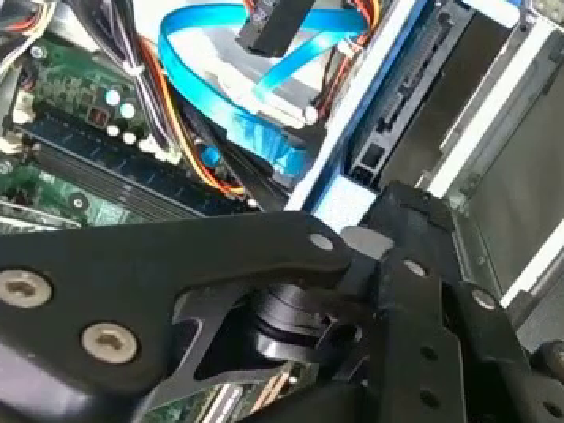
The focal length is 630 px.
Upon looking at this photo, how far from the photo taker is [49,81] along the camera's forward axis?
0.354m

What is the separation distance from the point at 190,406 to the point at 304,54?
0.850 feet

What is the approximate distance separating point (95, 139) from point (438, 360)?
0.300 meters

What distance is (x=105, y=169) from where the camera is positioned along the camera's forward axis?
35.2 cm

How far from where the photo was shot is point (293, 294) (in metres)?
0.107

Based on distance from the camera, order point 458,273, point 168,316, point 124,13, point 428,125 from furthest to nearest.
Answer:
point 124,13 > point 428,125 > point 458,273 > point 168,316

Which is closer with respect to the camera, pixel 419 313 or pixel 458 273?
pixel 419 313

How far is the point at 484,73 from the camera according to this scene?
0.190m

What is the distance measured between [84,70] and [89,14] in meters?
0.089

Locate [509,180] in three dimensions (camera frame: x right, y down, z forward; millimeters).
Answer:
(117, -16, 312)

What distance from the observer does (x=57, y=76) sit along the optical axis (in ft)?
1.158

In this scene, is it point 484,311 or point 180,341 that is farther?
point 484,311

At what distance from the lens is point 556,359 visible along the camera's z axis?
108 millimetres

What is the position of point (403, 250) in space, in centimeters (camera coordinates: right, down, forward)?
(2.5, 0.8, 12.6)

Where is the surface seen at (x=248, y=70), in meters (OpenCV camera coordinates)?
(-0.016, -0.075, 0.344)

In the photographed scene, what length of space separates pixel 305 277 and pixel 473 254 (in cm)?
5.8

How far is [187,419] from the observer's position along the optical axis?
0.430 m

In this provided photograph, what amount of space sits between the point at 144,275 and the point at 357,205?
0.131 meters

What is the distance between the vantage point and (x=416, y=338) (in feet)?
0.296

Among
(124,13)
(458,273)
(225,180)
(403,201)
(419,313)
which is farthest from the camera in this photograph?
(225,180)

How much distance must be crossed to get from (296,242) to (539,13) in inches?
4.62

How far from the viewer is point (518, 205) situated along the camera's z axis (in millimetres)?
286

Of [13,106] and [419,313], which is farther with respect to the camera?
[13,106]
